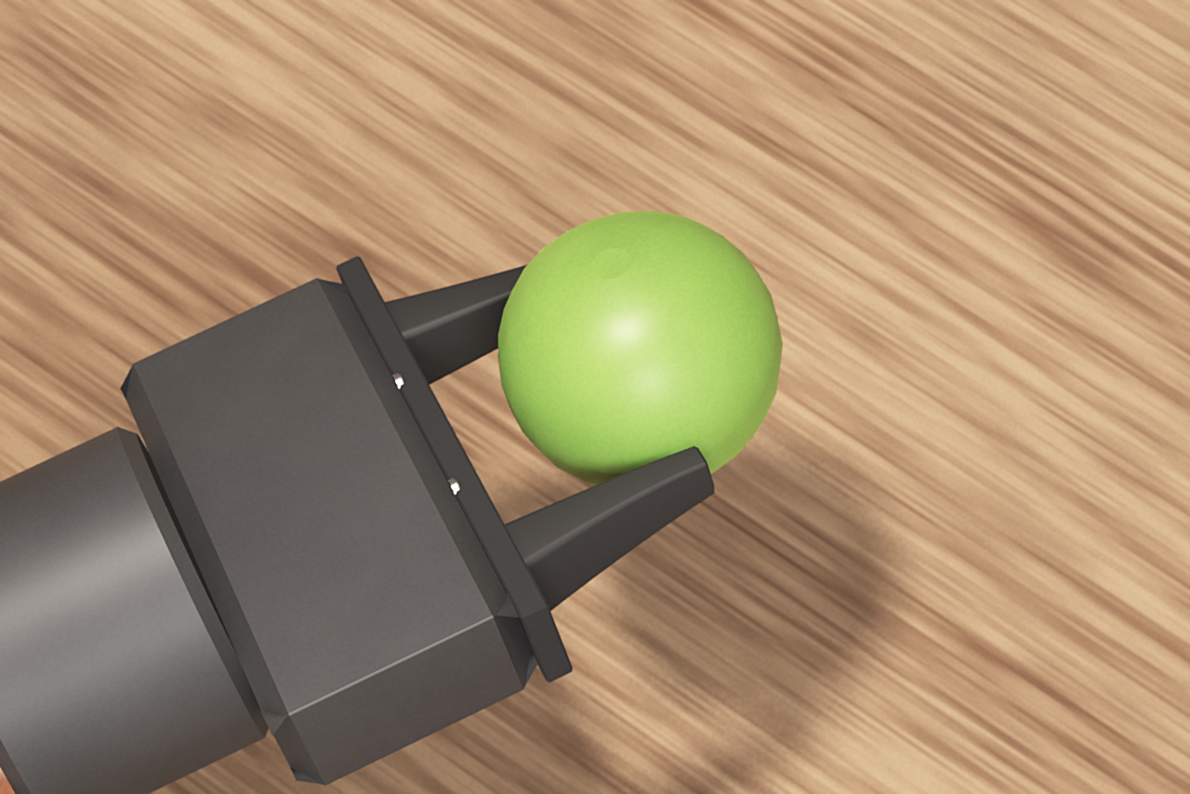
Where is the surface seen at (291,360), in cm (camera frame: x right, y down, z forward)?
(-6.5, -0.8, 67.9)

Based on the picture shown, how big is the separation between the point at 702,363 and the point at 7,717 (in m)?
0.155

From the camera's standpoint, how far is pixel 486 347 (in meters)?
0.693

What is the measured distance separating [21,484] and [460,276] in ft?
0.606

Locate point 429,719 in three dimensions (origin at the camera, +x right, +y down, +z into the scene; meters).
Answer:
(-0.033, 0.065, 0.634)

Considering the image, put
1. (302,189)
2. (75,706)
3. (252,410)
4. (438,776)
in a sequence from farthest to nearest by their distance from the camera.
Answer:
(302,189) → (438,776) → (252,410) → (75,706)

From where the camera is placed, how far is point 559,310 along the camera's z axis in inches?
25.46

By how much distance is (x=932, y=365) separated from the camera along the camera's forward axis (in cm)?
78.6

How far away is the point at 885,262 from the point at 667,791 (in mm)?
145

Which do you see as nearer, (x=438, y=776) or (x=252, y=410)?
(x=252, y=410)

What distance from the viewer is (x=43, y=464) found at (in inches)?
25.67

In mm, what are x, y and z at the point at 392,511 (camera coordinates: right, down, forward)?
(-41, 23, 645)

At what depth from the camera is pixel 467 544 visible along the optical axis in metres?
0.638

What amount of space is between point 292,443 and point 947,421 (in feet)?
0.627

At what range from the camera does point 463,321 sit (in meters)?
0.685

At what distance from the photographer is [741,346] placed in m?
0.647

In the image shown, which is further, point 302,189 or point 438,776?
point 302,189

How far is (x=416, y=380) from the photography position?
669mm

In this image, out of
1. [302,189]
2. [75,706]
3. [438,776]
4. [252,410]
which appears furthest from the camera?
[302,189]

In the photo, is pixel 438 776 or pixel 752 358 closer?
pixel 752 358

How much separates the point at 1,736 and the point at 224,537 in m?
0.062

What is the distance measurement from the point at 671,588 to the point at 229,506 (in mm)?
152

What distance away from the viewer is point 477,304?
2.247ft
